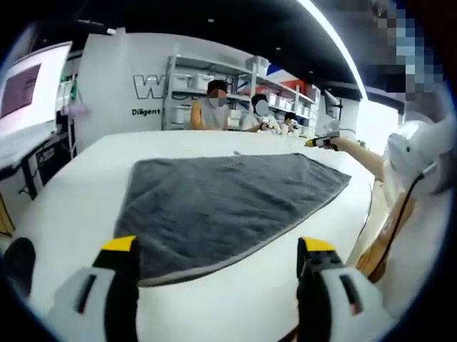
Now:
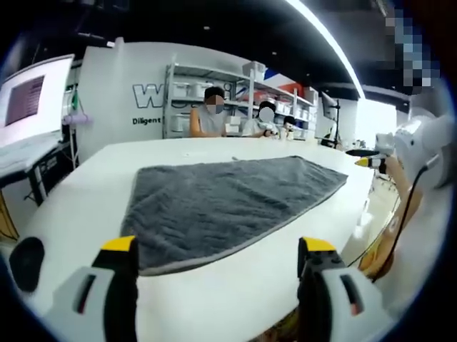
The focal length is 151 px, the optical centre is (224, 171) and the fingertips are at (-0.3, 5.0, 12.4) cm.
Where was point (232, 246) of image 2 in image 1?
[237, 252]
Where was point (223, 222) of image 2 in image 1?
[226, 224]
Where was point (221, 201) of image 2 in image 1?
[224, 200]
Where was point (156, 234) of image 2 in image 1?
[153, 236]
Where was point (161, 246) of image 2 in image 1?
[159, 251]
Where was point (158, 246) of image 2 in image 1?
[156, 252]
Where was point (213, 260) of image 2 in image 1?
[217, 269]
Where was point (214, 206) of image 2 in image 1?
[216, 205]
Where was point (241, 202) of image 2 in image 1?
[246, 201]
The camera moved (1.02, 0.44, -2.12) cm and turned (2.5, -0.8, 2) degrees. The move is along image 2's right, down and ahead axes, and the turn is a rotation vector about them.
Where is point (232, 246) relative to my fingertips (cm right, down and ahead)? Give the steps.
Match in image 1: (237, 252)
Lens distortion: too large to triangulate
Estimated depth: about 16.7 cm
Right of the camera: about 0.9 cm
Down from the camera: about 9.0 cm
Offset = (right, down, depth) - fingertips = (0.9, 9.0, 16.7) - (-0.3, 5.0, 12.4) = (1.2, 4.0, 4.3) cm
Between the fingers? no
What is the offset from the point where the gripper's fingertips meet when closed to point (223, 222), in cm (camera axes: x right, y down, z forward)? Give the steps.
Match in image 1: (226, 224)
Lens distortion: small
Corrected for the turn = (226, 224) rotated by (-2.5, 0.8, -2) degrees = (230, 231)
Parallax in y = 231 - 222 = 9 px, too small to triangulate
Estimated depth: about 20.6 cm
Right of the camera: about -0.3 cm
Down from the camera: about 7.2 cm
Offset = (right, down, depth) - fingertips = (-0.3, 7.2, 20.6) - (-0.3, 5.0, 12.4) = (0.0, 2.2, 8.2) cm
Between the fingers? no
